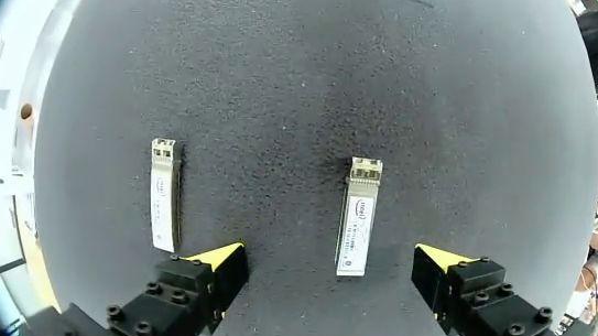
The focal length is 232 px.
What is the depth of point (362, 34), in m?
0.112
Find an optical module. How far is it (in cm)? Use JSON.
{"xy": [358, 215], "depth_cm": 10.3}
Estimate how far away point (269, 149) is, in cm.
10.6
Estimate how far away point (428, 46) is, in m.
0.117
